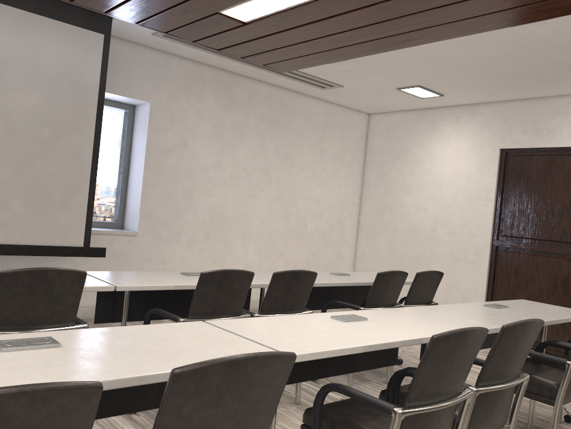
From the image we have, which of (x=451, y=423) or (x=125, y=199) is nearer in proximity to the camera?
(x=451, y=423)

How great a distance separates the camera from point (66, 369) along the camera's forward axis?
1.53 meters

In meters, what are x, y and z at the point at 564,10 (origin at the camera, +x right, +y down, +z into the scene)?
(1.44, -1.05, 2.74)

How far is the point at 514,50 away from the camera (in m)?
4.76

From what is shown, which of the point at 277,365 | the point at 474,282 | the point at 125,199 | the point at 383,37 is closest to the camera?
the point at 277,365

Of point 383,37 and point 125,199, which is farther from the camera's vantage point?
point 125,199

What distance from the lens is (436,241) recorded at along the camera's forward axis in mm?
7170

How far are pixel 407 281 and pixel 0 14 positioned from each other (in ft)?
13.3

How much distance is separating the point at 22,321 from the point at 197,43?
2380 millimetres

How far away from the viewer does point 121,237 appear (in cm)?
578

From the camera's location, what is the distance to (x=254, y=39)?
376 centimetres

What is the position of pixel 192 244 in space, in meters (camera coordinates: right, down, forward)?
(-1.10, 0.36, 6.35)

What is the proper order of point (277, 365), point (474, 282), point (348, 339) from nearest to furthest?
point (277, 365)
point (348, 339)
point (474, 282)

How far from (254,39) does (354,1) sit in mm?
1033

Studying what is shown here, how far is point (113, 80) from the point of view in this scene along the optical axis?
5.61 metres

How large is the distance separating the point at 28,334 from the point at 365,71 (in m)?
4.86

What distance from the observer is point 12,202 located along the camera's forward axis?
4478 mm

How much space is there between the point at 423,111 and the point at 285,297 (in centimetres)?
490

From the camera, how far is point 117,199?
20.2ft

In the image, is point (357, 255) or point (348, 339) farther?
point (357, 255)

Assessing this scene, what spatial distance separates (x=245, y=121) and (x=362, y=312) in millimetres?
4249

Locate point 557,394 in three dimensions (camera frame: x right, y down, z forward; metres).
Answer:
(1.47, 0.97, 2.89)

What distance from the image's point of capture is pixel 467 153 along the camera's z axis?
272 inches
